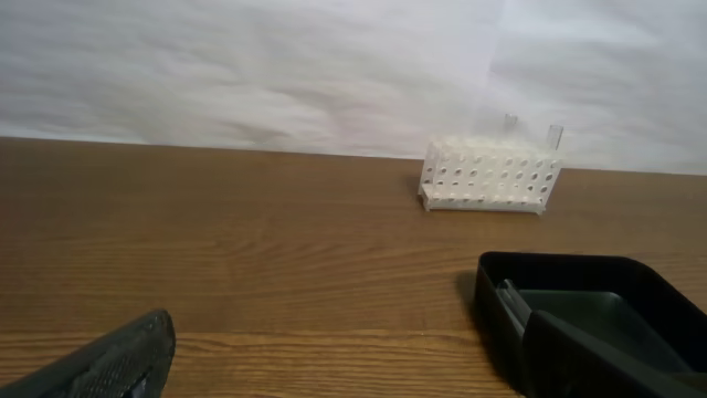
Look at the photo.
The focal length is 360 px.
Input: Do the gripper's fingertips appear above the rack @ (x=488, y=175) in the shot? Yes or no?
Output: No.
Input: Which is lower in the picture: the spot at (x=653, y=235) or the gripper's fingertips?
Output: In the picture, the gripper's fingertips appear lower than the spot at (x=653, y=235).
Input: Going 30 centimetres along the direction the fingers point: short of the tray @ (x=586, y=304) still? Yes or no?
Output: No.
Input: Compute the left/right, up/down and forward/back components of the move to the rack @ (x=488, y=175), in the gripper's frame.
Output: The gripper should go 18.2 centimetres right, 11.0 centimetres down and 38.3 centimetres forward.
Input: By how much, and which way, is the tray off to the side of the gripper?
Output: It's 23.9 centimetres right.
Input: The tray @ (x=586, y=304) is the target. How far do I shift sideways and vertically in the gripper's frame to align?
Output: You'd move 23.9 centimetres right and 18.3 centimetres down.
